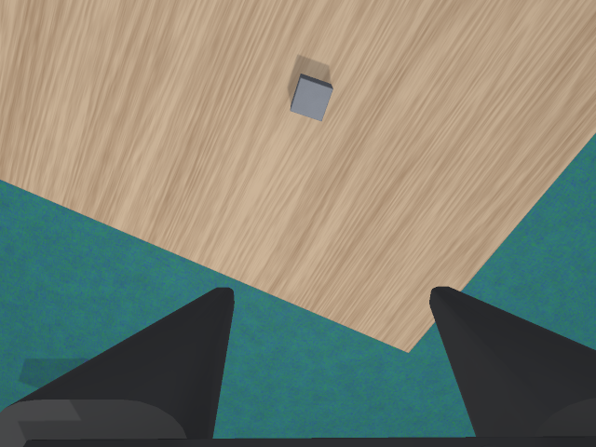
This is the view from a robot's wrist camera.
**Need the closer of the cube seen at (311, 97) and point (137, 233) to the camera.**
cube seen at (311, 97)

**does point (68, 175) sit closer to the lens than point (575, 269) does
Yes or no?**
Yes

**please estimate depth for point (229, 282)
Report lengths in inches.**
59.9

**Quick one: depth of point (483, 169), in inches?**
15.9

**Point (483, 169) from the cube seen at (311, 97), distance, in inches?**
7.3

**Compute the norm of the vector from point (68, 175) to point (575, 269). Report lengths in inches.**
64.4

